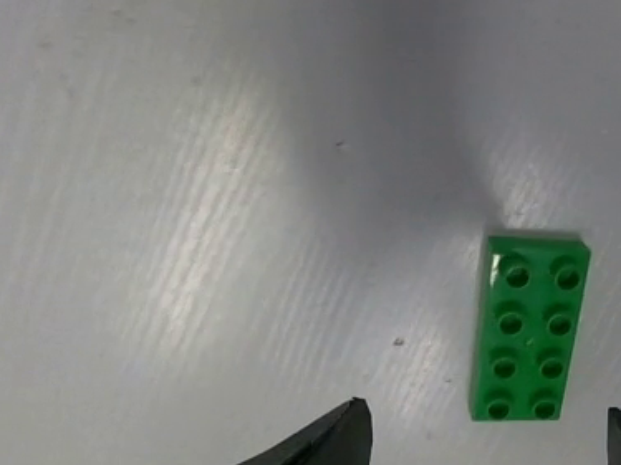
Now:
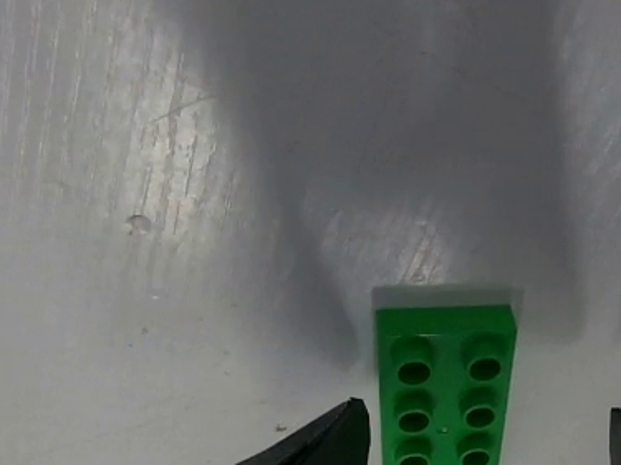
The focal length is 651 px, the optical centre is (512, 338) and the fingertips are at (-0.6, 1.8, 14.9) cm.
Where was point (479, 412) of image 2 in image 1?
[559, 322]
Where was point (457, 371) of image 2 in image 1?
[545, 285]
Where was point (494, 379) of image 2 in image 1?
[574, 290]
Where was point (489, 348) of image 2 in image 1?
[570, 264]
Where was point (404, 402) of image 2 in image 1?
[504, 306]
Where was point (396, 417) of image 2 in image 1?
[497, 319]
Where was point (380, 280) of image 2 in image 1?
[493, 211]
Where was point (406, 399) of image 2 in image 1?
[505, 304]
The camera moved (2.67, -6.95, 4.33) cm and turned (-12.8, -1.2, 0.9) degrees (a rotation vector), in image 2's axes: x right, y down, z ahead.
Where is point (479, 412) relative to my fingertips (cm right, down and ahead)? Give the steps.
Match in image 1: (559, 322)
Lens distortion: small
Without the rotation = (559, 322) rotated by (12.8, 1.2, -0.9) degrees = (573, 172)
Shift in y = 172 - 412 = -240 px
Pixels from centre = 172 - 338 = -166 px
Depth = (focal length · move down - pixels from centre · move ahead) / shift = (651 · (-6.95) - (-166) · 4.33) / (-240) = (-4524.45 - (-718.78)) / (-240) = -3805.67 / (-240) = 15.9 cm
Right of the camera = (x - centre x) · depth / focal length = (479 - 512) · 15.9 / 651 = -0.8 cm
Down from the camera = (y - centre y) · depth / focal length = (412 - 338) · 15.9 / 651 = 1.8 cm
Offset = (right, down, depth) - fingertips = (-0.8, 1.8, 15.9) - (-0.6, 1.8, 14.9) = (-0.2, 0.0, 1.0) cm
If I closed now, would that point be between the fingertips? maybe
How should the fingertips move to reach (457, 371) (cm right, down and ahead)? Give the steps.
Match in image 1: (545, 285)
Lens distortion: small
Without the rotation = (545, 285) rotated by (12.8, 1.2, -0.9) degrees = (558, 132)
Shift in y = 132 - 371 = -239 px
Pixels from centre = 132 - 338 = -206 px
Depth = (focal length · move down - pixels from centre · move ahead) / shift = (651 · (-6.95) - (-206) · 4.33) / (-239) = (-4524.45 - (-891.98)) / (-239) = -3632.47 / (-239) = 15.2 cm
Right of the camera = (x - centre x) · depth / focal length = (457 - 512) · 15.2 / 651 = -1.3 cm
Down from the camera = (y - centre y) · depth / focal length = (371 - 338) · 15.2 / 651 = 0.8 cm
Offset = (right, down, depth) - fingertips = (-1.3, 0.8, 15.2) - (-0.6, 1.8, 14.9) = (-0.7, -1.0, 0.3) cm
If I closed now, would that point be between the fingertips? maybe
